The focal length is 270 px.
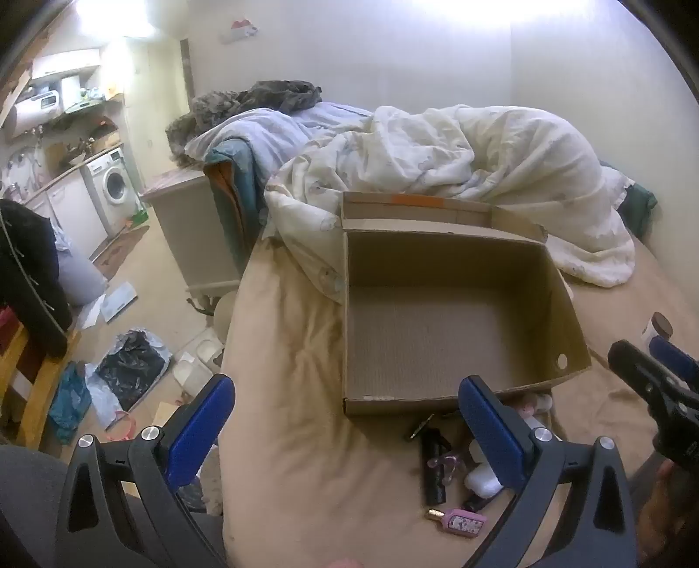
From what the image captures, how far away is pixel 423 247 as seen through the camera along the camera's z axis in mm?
315

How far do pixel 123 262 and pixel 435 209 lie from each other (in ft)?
6.869

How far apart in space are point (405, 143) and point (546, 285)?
0.411m

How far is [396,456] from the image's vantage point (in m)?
0.244

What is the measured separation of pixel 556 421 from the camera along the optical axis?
238mm

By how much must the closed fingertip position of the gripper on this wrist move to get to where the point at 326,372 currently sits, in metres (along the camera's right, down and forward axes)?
(-0.024, 0.059, 0.195)

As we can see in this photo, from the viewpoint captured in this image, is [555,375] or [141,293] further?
[141,293]

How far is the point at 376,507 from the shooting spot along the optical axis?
0.204 m

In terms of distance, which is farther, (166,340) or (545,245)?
(166,340)

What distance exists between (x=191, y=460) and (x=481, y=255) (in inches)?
14.36

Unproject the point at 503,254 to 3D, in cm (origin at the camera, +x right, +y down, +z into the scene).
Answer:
(21.5, -5.8, 32.0)

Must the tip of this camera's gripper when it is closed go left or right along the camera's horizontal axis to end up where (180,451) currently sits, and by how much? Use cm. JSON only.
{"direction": "left", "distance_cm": 5.1}

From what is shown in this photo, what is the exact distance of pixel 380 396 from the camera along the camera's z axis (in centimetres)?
29.7

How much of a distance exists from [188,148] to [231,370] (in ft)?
2.544

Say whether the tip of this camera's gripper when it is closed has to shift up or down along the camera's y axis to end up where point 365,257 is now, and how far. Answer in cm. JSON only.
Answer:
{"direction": "up", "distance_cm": 8.4}

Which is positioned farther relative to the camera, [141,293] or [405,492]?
[141,293]

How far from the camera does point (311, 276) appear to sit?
0.441 metres

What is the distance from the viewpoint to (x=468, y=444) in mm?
246

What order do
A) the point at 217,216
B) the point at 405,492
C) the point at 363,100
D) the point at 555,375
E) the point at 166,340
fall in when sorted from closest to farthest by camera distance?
the point at 405,492, the point at 555,375, the point at 217,216, the point at 166,340, the point at 363,100

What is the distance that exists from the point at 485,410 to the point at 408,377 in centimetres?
23.8

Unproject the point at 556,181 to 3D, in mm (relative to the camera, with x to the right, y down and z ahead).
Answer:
(461, -254, 414)

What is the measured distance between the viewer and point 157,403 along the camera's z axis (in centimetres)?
73.5

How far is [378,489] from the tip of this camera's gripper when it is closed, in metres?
0.183

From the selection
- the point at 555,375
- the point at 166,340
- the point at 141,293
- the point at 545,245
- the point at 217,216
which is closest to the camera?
the point at 555,375

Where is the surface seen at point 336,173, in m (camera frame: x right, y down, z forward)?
(-0.020, -0.242, 0.488)

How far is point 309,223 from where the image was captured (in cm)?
39.5

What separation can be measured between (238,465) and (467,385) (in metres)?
0.261
